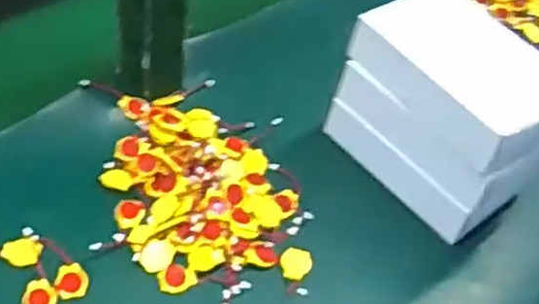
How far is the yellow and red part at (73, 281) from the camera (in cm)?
48.1
